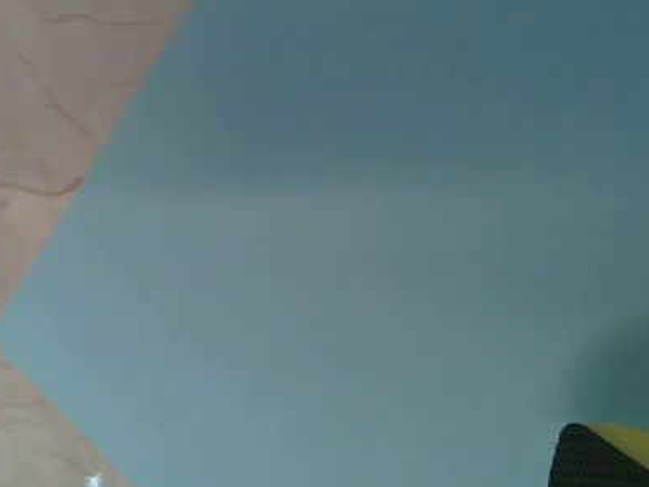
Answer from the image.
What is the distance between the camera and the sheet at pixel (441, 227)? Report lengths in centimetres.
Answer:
10.2
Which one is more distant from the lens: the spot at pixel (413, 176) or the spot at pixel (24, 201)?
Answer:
spot at pixel (24, 201)
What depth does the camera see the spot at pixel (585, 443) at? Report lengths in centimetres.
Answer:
9.1
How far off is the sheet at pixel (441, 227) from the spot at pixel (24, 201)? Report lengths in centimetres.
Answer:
8.5
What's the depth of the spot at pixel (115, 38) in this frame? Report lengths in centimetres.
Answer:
10.6
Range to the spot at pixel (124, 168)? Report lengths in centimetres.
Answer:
11.7
